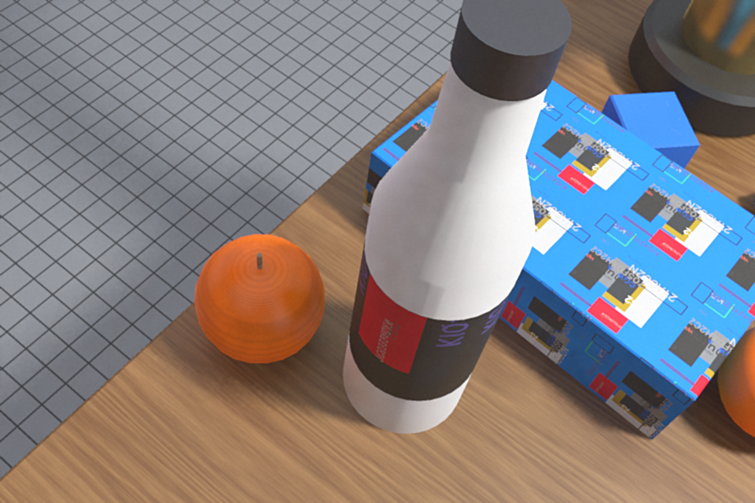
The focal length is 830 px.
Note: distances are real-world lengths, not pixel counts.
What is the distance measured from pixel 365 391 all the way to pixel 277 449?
2.02 inches

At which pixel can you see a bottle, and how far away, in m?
[453, 220], 0.266 m

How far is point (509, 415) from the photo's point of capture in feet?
1.34

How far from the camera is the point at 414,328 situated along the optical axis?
31.0 centimetres

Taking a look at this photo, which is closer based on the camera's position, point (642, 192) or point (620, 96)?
point (642, 192)

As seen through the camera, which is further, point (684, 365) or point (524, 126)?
point (684, 365)

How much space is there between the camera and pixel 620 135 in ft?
1.47

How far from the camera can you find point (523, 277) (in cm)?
40.0

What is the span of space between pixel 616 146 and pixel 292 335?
204 millimetres

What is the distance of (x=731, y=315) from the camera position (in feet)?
1.29

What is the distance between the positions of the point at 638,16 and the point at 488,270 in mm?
378

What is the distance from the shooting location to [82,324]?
108.3cm

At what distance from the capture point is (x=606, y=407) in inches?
16.38

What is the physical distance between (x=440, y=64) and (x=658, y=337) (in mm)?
1097

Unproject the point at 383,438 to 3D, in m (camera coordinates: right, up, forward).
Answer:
(0.003, -0.089, 0.395)

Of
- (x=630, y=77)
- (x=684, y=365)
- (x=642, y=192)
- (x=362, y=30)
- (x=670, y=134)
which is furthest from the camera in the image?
(x=362, y=30)

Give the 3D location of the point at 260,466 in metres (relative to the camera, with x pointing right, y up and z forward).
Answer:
(-0.054, -0.099, 0.381)

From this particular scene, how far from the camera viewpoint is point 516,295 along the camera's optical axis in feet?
1.35
